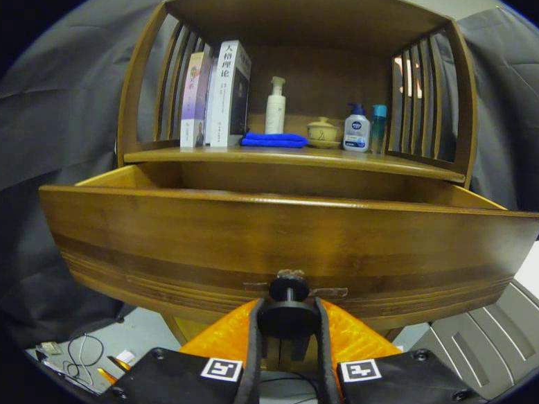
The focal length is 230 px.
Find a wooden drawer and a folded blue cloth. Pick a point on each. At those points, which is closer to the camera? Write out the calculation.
Wooden drawer: at (290, 244), depth ≈ 13.3 cm
Folded blue cloth: at (274, 141), depth ≈ 43.2 cm
Comparison: 13.3 < 43.2
Answer: wooden drawer
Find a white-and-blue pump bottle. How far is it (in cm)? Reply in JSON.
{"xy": [357, 129], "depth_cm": 48.7}
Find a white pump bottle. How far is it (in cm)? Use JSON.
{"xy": [276, 107], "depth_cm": 45.7}
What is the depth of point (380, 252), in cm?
13.5
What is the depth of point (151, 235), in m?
0.13
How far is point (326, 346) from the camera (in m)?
0.08
